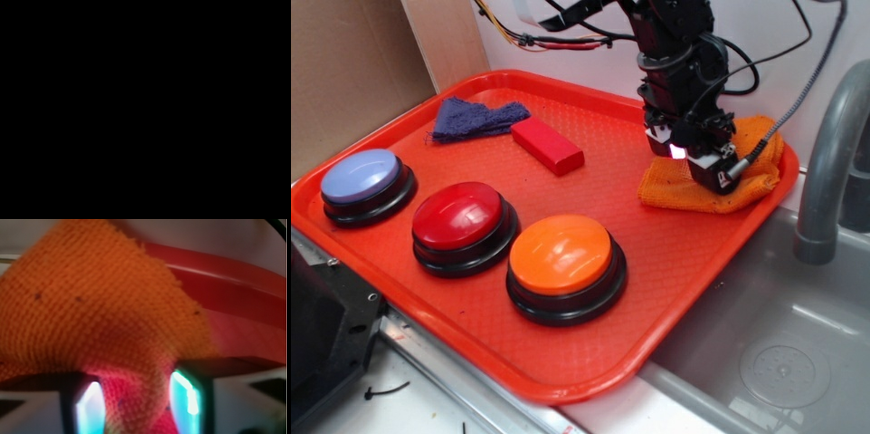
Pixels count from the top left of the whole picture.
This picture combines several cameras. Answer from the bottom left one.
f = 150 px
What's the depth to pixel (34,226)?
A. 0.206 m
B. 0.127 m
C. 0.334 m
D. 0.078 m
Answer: D
